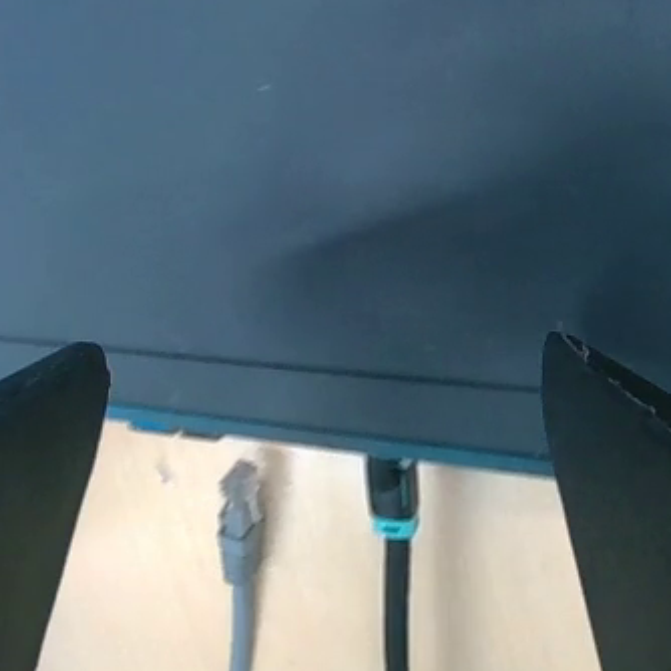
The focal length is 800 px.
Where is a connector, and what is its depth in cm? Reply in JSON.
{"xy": [240, 529], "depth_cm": 24.3}
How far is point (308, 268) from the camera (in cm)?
17.9
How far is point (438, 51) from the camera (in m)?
0.156
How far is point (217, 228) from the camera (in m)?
0.184
